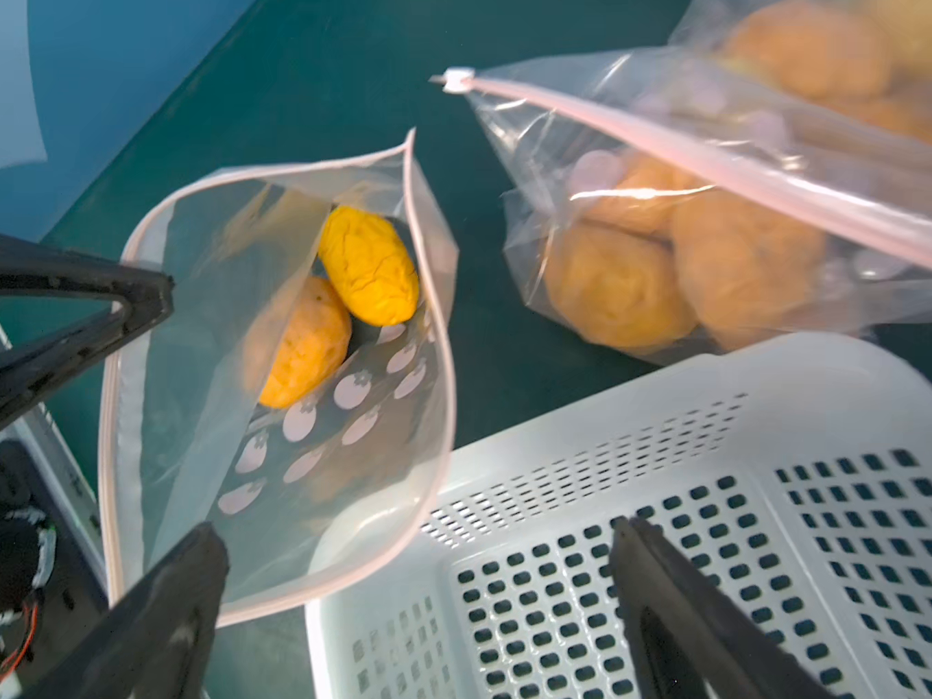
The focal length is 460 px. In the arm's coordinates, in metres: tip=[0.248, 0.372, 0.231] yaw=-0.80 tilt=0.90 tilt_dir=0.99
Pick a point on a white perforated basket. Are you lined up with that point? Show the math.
White perforated basket: pixel (804, 466)
Where the gripper would land if lowered vertically: (493, 529)
Gap right in the image ≈ 0.159 m
Gap up in the image ≈ 0.031 m
Image right, in the arm's axes = (cos(yaw), sin(yaw)) = (cos(-0.80), sin(-0.80)) = (0.697, -0.717)
Image up, in the arm's axes = (-sin(yaw), cos(yaw)) = (0.717, 0.697)
Move = gap right × image right + gap up × image up = 0.159 × (0.697, -0.717) + 0.031 × (0.717, 0.697) = (0.133, -0.092) m
Target = tip + move = (0.248, 0.372) + (0.133, -0.092) = (0.381, 0.280) m
Distance to move = √(0.133² + (-0.092)²) = 0.162 m
Lined up (within 0.02 m)? 0.162 ≥ 0.02, so no
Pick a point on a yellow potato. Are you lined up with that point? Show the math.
Yellow potato: pixel (361, 250)
Where the gripper would land if lowered vertically: (493, 529)
Gap right in the image ≈ -0.067 m
Gap up in the image ≈ 0.148 m
Image right, in the arm's axes = (cos(yaw), sin(yaw)) = (cos(-0.80), sin(-0.80)) = (0.697, -0.717)
Image up, in the arm's axes = (-sin(yaw), cos(yaw)) = (0.717, 0.697)
Move = gap right × image right + gap up × image up = -0.067 × (0.697, -0.717) + 0.148 × (0.717, 0.697) = (0.059, 0.151) m
Target = tip + move = (0.248, 0.372) + (0.059, 0.151) = (0.307, 0.523) m
Distance to move = √(0.059² + 0.151²) = 0.162 m
Lined up (within 0.02 m)? 0.162 ≥ 0.02, so no
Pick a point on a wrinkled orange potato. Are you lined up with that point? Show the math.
Wrinkled orange potato: pixel (612, 287)
Where the gripper would land if lowered vertically: (493, 529)
Gap right in the image ≈ 0.076 m
Gap up in the image ≈ 0.117 m
Image right, in the arm's axes = (cos(yaw), sin(yaw)) = (cos(-0.80), sin(-0.80)) = (0.697, -0.717)
Image up, in the arm's axes = (-sin(yaw), cos(yaw)) = (0.717, 0.697)
Move = gap right × image right + gap up × image up = 0.076 × (0.697, -0.717) + 0.117 × (0.717, 0.697) = (0.137, 0.027) m
Target = tip + move = (0.248, 0.372) + (0.137, 0.027) = (0.385, 0.399) m
Distance to move = √(0.137² + 0.027²) = 0.140 m
Lined up (within 0.02 m)? 0.140 ≥ 0.02, so no
